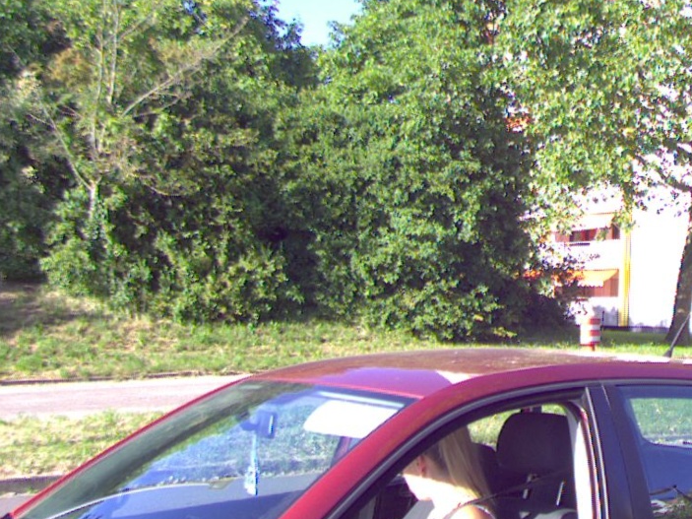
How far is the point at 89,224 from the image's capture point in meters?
20.4

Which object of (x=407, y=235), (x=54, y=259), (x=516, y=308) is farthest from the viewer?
(x=516, y=308)

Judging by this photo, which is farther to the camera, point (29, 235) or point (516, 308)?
point (516, 308)

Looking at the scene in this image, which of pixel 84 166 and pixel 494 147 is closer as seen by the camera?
pixel 84 166

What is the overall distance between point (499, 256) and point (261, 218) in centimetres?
572

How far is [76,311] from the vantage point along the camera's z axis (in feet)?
64.1

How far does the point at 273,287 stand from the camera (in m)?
21.4

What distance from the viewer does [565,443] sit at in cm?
393

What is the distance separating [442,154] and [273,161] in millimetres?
3830

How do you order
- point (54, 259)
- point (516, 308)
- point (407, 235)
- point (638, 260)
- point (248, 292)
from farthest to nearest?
point (638, 260) → point (516, 308) → point (407, 235) → point (248, 292) → point (54, 259)

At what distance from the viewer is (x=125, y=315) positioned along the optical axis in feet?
65.2

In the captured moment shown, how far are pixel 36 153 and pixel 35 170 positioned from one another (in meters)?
0.64

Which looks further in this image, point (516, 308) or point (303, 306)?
point (516, 308)

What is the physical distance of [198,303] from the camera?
20586 millimetres

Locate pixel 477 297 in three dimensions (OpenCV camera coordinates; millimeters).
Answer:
(3050, 846, 22414)

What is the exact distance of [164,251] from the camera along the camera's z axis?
20.9 m

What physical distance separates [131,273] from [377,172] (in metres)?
5.94

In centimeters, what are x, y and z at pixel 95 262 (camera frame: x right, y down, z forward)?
(-486, 9, 2058)

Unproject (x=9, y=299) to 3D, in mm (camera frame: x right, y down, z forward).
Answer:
(-6223, 777, 19688)

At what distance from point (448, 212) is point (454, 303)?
2170 mm

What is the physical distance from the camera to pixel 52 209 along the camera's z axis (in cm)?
2063

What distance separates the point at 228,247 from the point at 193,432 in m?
18.9

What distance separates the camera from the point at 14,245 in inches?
821
